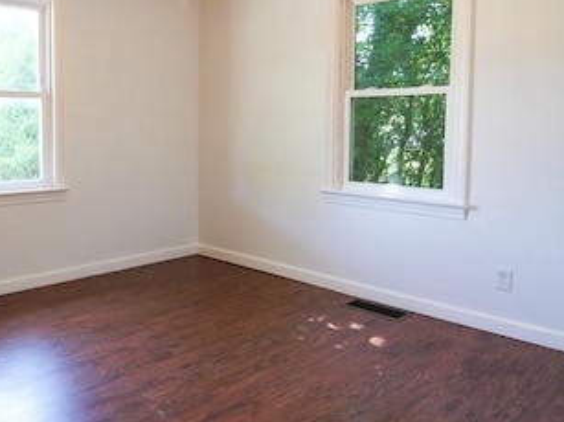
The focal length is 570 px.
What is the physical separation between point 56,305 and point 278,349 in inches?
61.8

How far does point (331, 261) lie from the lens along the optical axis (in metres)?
4.47

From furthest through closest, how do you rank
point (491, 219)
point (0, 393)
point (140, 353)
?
point (491, 219)
point (140, 353)
point (0, 393)

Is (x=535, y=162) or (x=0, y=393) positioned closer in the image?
(x=0, y=393)

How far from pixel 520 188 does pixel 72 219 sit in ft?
10.1

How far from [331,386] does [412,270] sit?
141 centimetres

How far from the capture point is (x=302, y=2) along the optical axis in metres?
4.37

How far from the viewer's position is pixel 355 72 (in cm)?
429

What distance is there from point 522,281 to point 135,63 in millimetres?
3191

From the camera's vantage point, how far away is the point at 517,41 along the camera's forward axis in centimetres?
352

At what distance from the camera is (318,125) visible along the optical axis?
14.5 feet

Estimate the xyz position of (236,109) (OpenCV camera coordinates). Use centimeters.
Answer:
(-42, -90, 493)

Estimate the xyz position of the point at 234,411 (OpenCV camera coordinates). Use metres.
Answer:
(-0.23, 0.88, 2.57)

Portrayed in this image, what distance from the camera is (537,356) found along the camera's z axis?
3.47 m

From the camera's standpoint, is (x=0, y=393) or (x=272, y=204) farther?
(x=272, y=204)

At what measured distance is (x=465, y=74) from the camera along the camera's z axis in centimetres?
370

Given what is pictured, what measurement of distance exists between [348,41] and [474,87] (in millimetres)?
1011

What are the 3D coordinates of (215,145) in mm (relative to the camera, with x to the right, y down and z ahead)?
(-620, -599, 5127)

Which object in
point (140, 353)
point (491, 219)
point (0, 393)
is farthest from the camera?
point (491, 219)

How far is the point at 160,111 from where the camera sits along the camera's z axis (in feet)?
15.9

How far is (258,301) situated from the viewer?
13.4 ft

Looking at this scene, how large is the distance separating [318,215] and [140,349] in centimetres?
188

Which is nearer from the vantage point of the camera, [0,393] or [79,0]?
[0,393]
